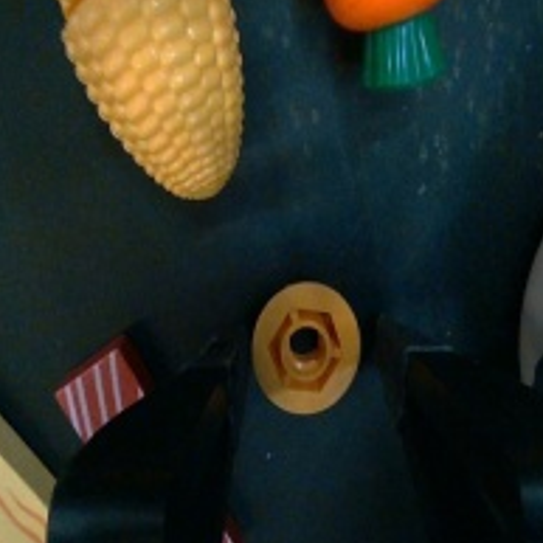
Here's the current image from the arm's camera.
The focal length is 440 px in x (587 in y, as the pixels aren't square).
Would you say the surface at (499, 445) is behind the yellow nut near (305, 347), depth-wise, from the camera's view? Return a boolean.
Answer: False
How far is the surface at (77, 519) to the yellow nut near (305, 347), in centimeters? A rough figure will do.
Answer: That's roughly 9 centimeters.
Tell me the depth offset from the surface at (77, 519) to the surface at (97, 420). (Unit: centimeters) A rough figure will do.
Answer: Just about 8 centimeters.
Length of the straight line joining the surface at (533, 189) and the surface at (97, 420), in centimeters? A rough figure will do.
Answer: Roughly 16 centimeters.
Quick one: depth of the surface at (369, 339), in centimeters? A rough figure will do.
Answer: It's roughly 15 centimeters from the lens.
Calculate the distance from the surface at (499, 445) to the surface at (369, 339). (Unit: centimeters) A rough figure will do.
Answer: I'd say 8 centimeters.
How much distance separates the camera from the surface at (136, 423), in centimeters? A rough figure will do.
Answer: Maybe 9 centimeters.
